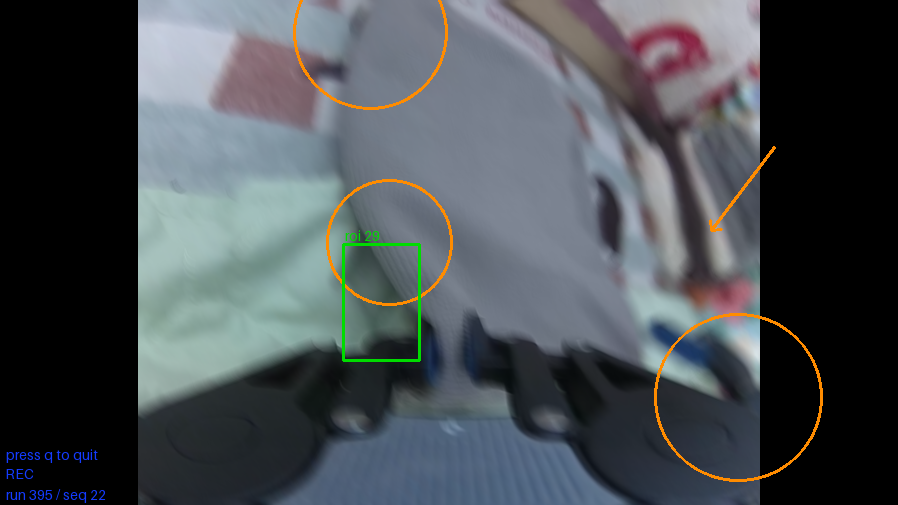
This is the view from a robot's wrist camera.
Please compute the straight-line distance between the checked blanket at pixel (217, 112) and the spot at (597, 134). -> roughly 53.2 cm
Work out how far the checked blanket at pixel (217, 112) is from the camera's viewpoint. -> roughly 15.1 cm
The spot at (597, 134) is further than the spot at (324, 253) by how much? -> roughly 33.9 cm
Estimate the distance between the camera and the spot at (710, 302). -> roughly 64.7 cm
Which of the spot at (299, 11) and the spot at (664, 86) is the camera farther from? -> the spot at (664, 86)
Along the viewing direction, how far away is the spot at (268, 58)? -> roughly 17.7 cm
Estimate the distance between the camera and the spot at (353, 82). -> roughly 19.5 cm
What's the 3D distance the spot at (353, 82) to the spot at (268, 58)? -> roughly 6.5 cm
